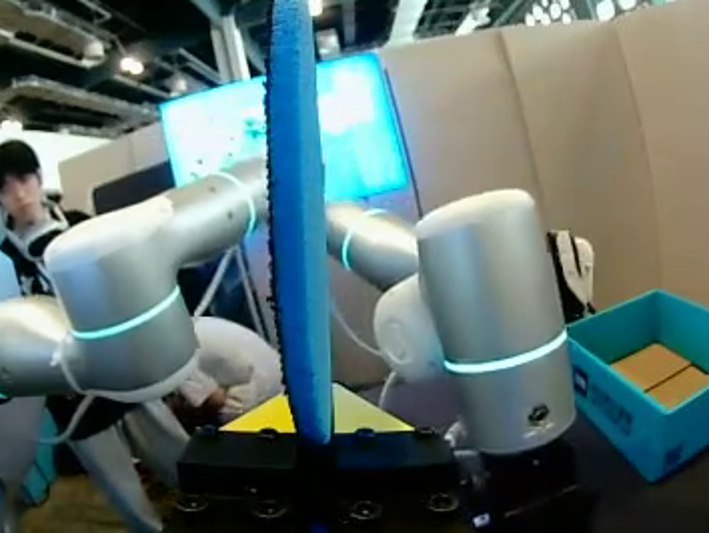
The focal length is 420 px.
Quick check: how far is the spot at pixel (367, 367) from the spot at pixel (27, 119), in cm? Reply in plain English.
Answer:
The actual distance between the spot at pixel (367, 367) and the spot at pixel (27, 119) is close to 549.3 centimeters.
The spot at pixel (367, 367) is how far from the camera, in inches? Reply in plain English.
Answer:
The camera sees the spot at pixel (367, 367) at a depth of 91.3 inches.
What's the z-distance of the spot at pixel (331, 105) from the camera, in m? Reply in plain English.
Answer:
From the lens, the spot at pixel (331, 105) is about 1.789 meters away.
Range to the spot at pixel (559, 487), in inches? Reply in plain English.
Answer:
In camera coordinates, the spot at pixel (559, 487) has a depth of 10.5 inches.
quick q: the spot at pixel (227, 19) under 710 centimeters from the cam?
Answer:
yes
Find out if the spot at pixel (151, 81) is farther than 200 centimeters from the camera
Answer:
yes
